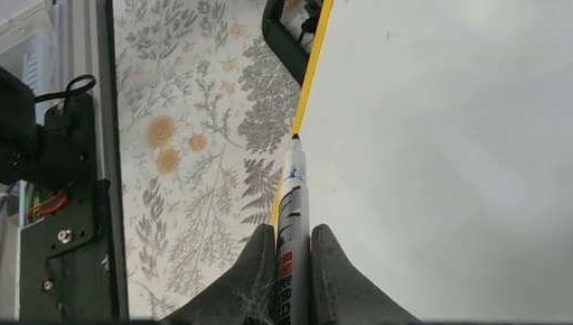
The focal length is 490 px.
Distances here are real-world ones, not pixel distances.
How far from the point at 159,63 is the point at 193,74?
0.187ft

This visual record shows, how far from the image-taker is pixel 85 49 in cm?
64.5

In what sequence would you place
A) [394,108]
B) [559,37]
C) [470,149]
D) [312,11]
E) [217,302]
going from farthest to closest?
[312,11] → [394,108] → [470,149] → [559,37] → [217,302]

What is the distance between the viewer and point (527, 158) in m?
0.209

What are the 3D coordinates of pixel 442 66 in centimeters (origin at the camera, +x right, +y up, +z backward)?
(7.4, 4.5, -22.8)

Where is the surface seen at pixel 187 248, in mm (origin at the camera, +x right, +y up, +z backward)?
(-96, -84, -471)

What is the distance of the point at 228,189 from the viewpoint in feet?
1.564

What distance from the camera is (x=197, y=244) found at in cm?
46.8

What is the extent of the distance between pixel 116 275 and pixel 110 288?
17 millimetres

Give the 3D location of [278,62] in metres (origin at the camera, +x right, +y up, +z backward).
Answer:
(-0.009, 0.105, -0.511)

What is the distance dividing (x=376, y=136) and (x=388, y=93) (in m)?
0.025

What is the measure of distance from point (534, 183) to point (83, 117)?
1.718ft

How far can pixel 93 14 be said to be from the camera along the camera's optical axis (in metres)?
0.668

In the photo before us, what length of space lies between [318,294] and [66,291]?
19.37 inches

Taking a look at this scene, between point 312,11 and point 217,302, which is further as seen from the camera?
point 312,11

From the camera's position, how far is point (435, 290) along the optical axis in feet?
0.848

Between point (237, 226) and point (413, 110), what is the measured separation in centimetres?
25.5

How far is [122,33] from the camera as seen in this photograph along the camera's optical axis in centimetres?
63.3

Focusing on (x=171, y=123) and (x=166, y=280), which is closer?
(x=166, y=280)

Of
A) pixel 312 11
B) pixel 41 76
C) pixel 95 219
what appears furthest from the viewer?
pixel 41 76

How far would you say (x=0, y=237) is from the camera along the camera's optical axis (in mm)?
577

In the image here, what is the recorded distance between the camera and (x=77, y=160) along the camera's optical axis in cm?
54.8

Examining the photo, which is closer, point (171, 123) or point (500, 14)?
point (500, 14)
